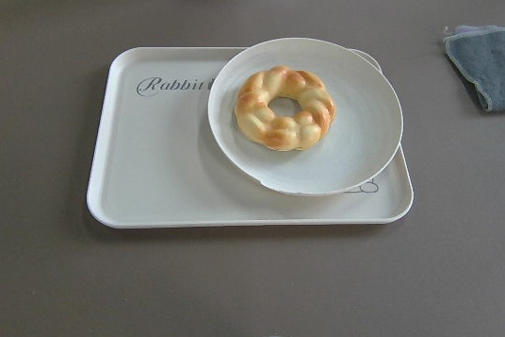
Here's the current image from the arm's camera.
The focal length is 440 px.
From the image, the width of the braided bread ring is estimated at 10.0 cm.
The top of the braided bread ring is 3.2 cm above the work surface.
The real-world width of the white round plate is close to 19.8 cm.
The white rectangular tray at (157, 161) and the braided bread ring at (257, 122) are 10.7 cm apart.
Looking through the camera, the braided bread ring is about 43.4 cm away.
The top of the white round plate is 2.5 cm above the work surface.
